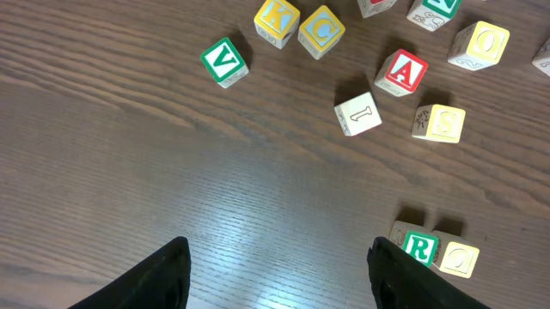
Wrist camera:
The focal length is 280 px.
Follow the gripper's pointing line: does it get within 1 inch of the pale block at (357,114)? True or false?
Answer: false
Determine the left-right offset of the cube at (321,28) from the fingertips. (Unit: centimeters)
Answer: right: 3.9
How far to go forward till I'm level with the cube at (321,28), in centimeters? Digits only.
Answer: 19.2
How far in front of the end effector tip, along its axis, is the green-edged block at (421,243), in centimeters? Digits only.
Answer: 12.2
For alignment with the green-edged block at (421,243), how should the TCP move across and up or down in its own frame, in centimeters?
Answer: right: 13.3, down: 11.2
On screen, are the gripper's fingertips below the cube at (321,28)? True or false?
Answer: true
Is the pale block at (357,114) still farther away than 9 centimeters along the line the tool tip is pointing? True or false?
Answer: true
